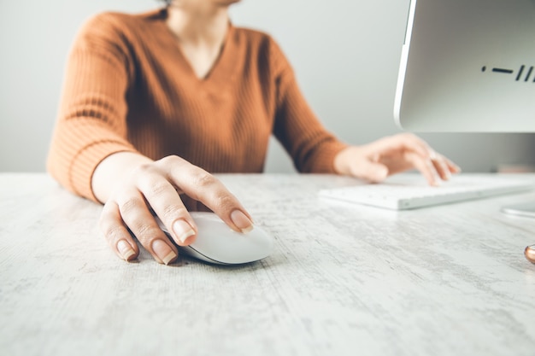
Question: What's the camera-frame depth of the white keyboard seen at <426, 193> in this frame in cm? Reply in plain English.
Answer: The depth is 77.3 cm.

